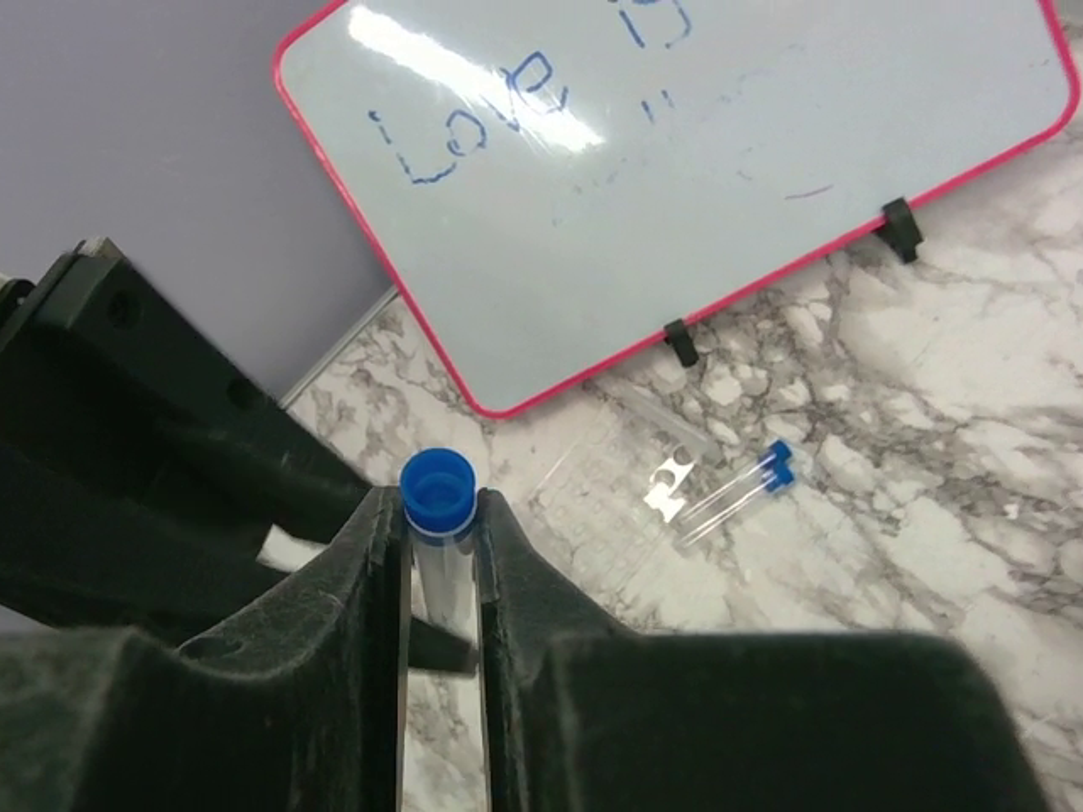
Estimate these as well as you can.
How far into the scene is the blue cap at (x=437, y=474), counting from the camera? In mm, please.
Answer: It's about 126mm away.
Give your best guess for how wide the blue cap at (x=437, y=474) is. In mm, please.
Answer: Somewhere near 12mm.
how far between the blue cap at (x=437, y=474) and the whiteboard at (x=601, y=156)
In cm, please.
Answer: It comes to 40.0cm.
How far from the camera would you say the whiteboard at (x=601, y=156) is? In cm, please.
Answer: Estimated at 47.4cm.
